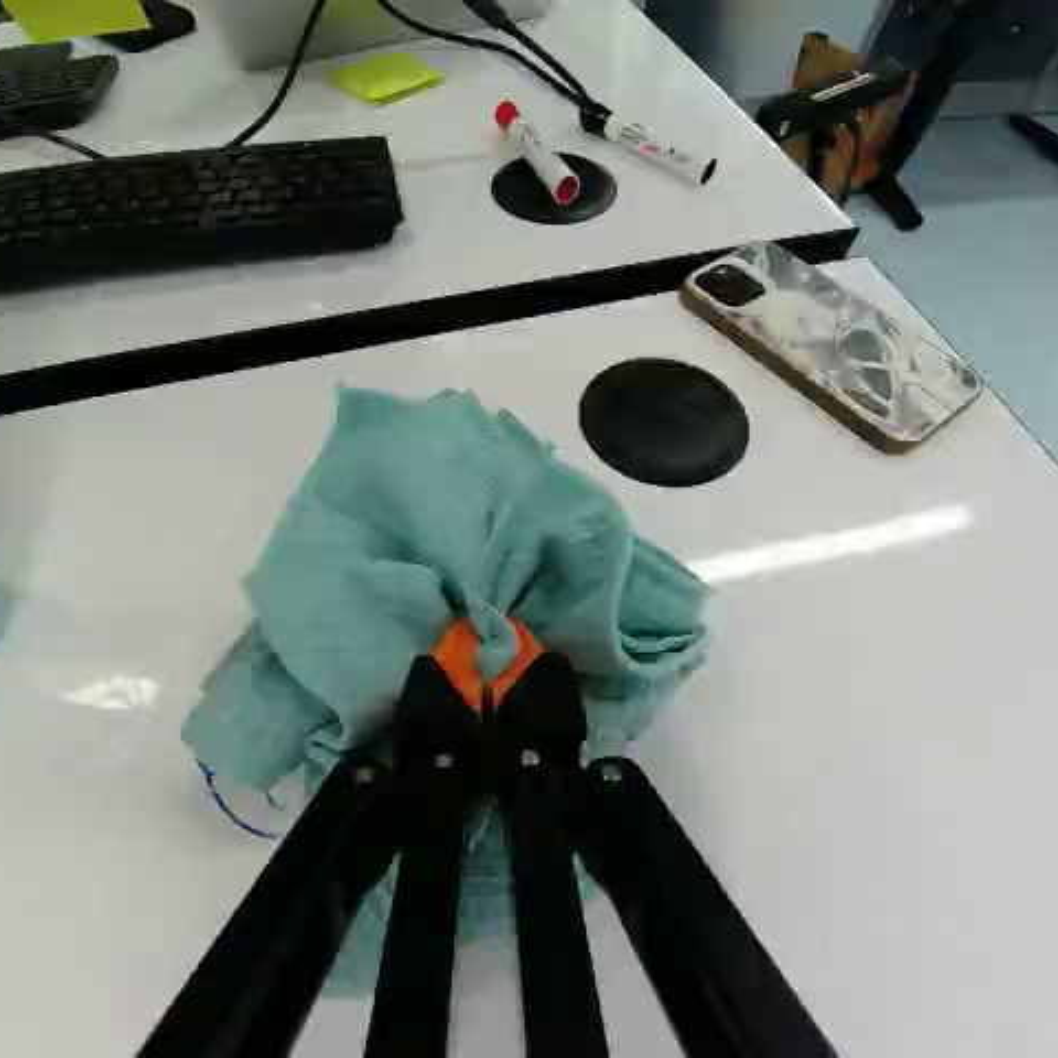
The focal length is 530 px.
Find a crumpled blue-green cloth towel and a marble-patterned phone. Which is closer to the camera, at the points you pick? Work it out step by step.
Crumpled blue-green cloth towel: at (422, 519), depth ≈ 15.2 cm
Marble-patterned phone: at (838, 351), depth ≈ 29.4 cm
Comparison: 15.2 < 29.4
Closer to the camera: crumpled blue-green cloth towel
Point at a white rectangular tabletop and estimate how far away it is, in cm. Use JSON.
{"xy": [838, 752], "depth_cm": 20.5}
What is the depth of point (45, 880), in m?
0.19
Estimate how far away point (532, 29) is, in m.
0.51
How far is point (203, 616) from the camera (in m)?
0.23
